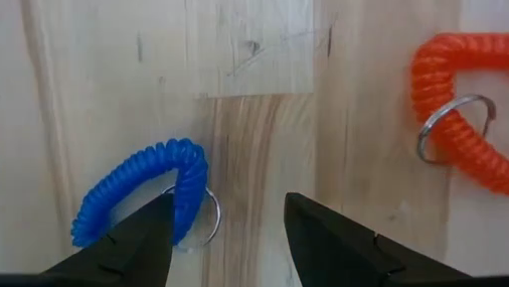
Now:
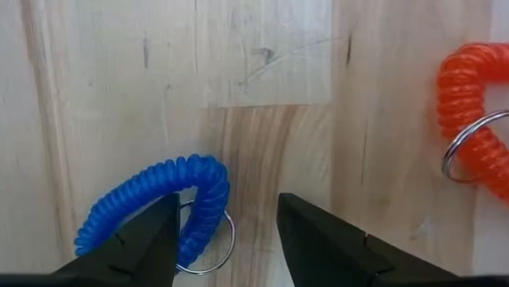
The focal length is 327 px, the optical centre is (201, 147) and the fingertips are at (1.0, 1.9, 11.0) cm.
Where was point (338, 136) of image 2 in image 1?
[321, 123]
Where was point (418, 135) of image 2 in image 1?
[395, 120]
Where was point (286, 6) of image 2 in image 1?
[270, 1]
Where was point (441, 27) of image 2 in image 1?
[414, 19]
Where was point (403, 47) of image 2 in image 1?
[380, 38]
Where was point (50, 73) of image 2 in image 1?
[50, 68]
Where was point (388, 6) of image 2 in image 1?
[366, 0]
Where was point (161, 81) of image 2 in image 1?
[154, 73]
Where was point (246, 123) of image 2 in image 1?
[235, 112]
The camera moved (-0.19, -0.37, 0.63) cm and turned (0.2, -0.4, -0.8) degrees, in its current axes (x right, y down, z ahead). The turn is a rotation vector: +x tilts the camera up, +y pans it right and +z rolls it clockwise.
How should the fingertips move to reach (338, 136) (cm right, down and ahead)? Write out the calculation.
Match in image 1: (321, 123)
Lens distortion: small
Corrected for the turn = (321, 123) rotated by (-0.2, 0.4, 0.8) degrees = (324, 126)
Shift in x = 324 - 338 = -14 px
Pixels from centre = 324 - 201 = 123 px
Depth = (focal length * move right - pixels from centre * move ahead) / shift = (327 * (-0.19) - 123 * 0.63) / (-14) = (-62.13 - 77.49) / (-14) = -139.62 / (-14) = 10.0 cm
Right of the camera = (x - centre x) * depth / focal length = (338 - 201) * 10.0 / 327 = 4.2 cm
Down from the camera = (y - centre y) * depth / focal length = (136 - 147) * 10.0 / 327 = -0.3 cm
Offset = (right, down, depth) - fingertips = (4.2, -0.3, 10.0) - (1.0, 1.9, 11.0) = (3.2, -2.2, -1.0) cm
Between the fingers? no
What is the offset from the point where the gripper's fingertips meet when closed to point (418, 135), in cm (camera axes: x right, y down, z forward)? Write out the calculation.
Match in image 1: (395, 120)
Lens distortion: small
Corrected for the turn = (395, 120) rotated by (-0.2, 0.4, 0.8) degrees = (398, 124)
Shift in x = 398 - 418 = -20 px
Pixels from centre = 398 - 201 = 197 px
Depth = (focal length * move right - pixels from centre * move ahead) / shift = (327 * (-0.19) - 197 * 0.63) / (-20) = (-62.13 - 124.11) / (-20) = -186.24 / (-20) = 9.3 cm
Right of the camera = (x - centre x) * depth / focal length = (418 - 201) * 9.3 / 327 = 6.2 cm
Down from the camera = (y - centre y) * depth / focal length = (135 - 147) * 9.3 / 327 = -0.3 cm
Offset = (right, down, depth) - fingertips = (6.2, -0.3, 9.3) - (1.0, 1.9, 11.0) = (5.2, -2.2, -1.7) cm
Between the fingers? no
